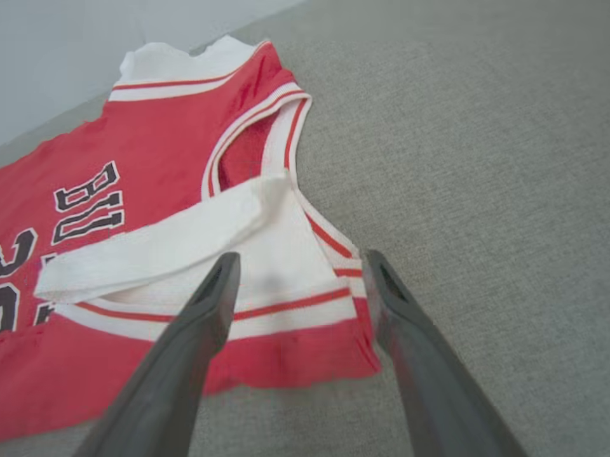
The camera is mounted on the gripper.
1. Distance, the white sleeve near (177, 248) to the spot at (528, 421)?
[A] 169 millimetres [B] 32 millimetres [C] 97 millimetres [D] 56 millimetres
A
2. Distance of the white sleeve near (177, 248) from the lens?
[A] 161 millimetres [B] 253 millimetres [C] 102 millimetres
A
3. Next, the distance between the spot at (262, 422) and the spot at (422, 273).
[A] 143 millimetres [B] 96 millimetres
B
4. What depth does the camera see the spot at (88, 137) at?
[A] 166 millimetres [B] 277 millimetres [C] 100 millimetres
B
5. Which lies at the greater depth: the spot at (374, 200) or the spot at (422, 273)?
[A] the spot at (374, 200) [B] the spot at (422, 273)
A
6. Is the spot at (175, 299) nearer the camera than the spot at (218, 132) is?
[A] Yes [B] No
A
